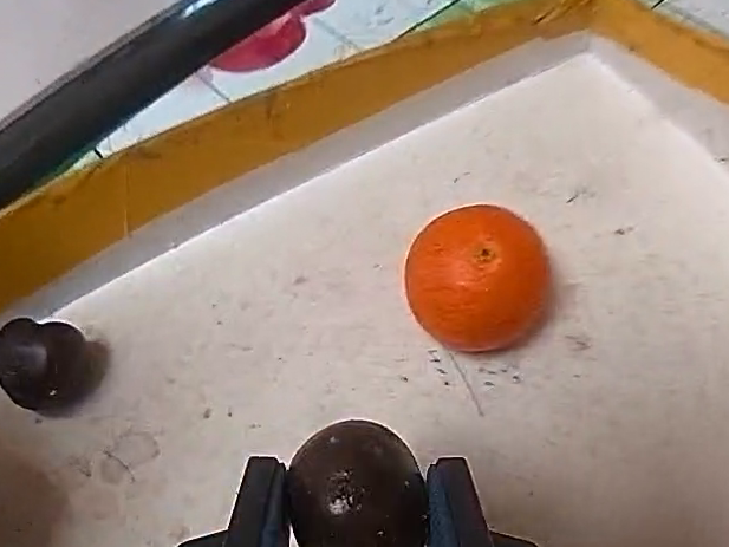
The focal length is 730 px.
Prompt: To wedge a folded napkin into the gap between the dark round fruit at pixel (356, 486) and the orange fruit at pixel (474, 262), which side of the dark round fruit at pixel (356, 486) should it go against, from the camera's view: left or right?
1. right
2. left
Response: 1. right

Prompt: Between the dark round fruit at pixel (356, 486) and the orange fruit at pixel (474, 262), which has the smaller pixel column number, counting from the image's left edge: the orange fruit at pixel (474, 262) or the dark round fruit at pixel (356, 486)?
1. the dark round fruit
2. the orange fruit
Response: 1. the dark round fruit

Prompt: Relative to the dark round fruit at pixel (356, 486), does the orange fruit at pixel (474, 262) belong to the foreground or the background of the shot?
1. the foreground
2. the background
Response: 2. the background

